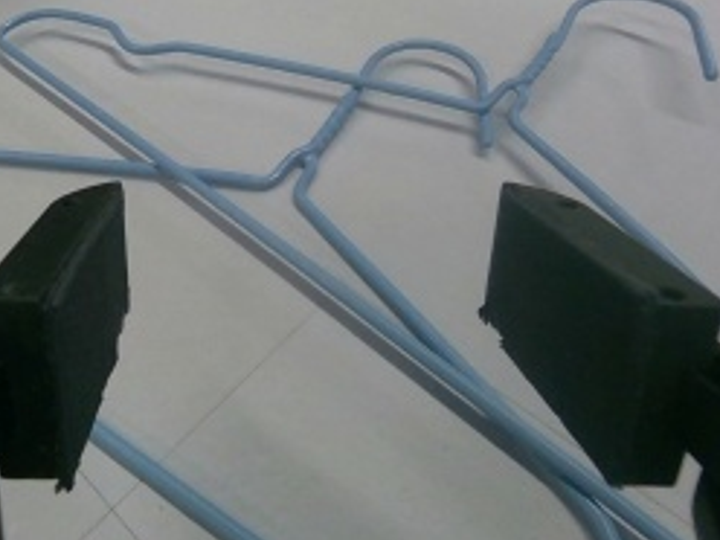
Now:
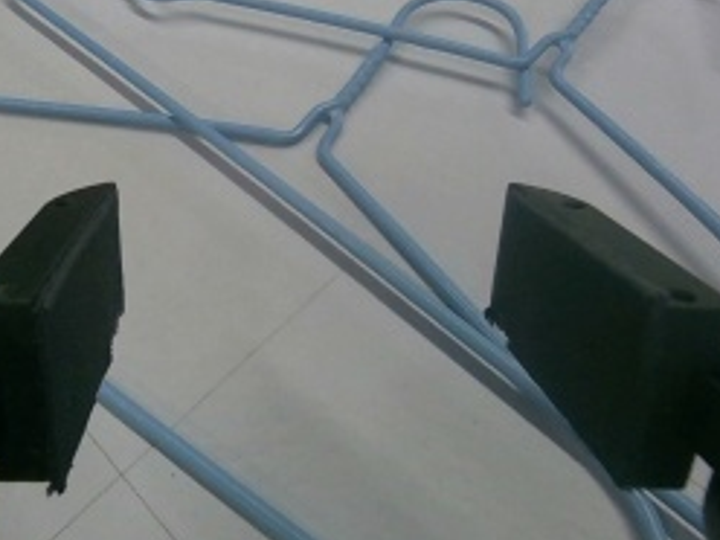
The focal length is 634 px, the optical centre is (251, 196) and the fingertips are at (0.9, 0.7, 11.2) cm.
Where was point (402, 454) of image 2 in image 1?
[377, 481]
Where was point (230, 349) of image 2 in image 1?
[213, 385]
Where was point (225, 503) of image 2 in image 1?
[211, 533]
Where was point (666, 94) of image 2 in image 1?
[615, 133]
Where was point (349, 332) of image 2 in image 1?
[326, 366]
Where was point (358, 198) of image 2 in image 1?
[332, 238]
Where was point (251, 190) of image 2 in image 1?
[230, 232]
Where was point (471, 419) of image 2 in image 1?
[442, 446]
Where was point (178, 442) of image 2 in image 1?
[165, 476]
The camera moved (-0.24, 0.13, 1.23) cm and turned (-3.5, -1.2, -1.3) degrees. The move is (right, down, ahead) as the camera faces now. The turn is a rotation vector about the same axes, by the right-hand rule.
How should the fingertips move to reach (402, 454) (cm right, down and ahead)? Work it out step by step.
In image 1: (377, 481)
Lens distortion: small
With the camera's turn undone = (377, 481) rotated by (3.5, 1.2, 1.3) degrees = (382, 440)
Disparity in x = 382 − 402 = -20 px
Pixels from centre = 382 − 251 = 131 px
Depth = (focal length × move right − pixels from centre × move ahead) / disparity = (634 × (-0.24) − 131 × 1.23) / (-20) = (-152.16 − 161.13) / (-20) = -313.29 / (-20) = 15.7 cm
Right of the camera = (x − centre x) × depth / focal length = (402 − 251) × 15.7 / 634 = 3.7 cm
Down from the camera = (y − centre y) × depth / focal length = (454 − 196) × 15.7 / 634 = 6.4 cm
From the fingertips = (right, down, depth) − fingertips = (3.7, 6.4, 15.7) − (0.9, 0.7, 11.2) = (2.8, 5.7, 4.5) cm
Between the fingers? no
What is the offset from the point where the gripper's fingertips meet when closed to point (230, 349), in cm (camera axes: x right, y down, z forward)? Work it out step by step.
In image 1: (213, 385)
Lens distortion: small
With the camera's turn undone = (213, 385) rotated by (3.5, 1.2, 1.3) degrees = (223, 343)
Disparity in x = 223 − 230 = -7 px, too small to triangulate
Estimated depth ≈ 17.2 cm
Right of the camera = (x − centre x) × depth / focal length = (230 − 251) × 17.2 / 634 = -0.6 cm
Down from the camera = (y − centre y) × depth / focal length = (349 − 196) × 17.2 / 634 = 4.2 cm
From the fingertips = (right, down, depth) − fingertips = (-0.6, 4.2, 17.2) − (0.9, 0.7, 11.2) = (-1.5, 3.5, 6.0) cm
Between the fingers? no
